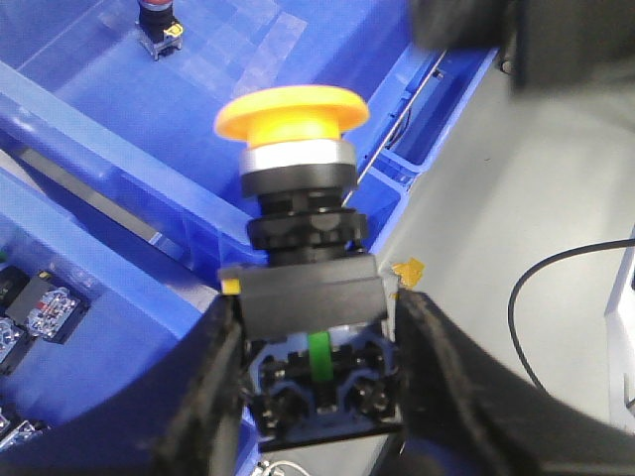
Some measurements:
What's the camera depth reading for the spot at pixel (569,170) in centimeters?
138.1
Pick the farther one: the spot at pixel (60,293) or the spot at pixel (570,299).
spot at pixel (570,299)
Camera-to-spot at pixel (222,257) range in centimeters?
30.9
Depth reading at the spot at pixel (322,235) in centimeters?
11.3
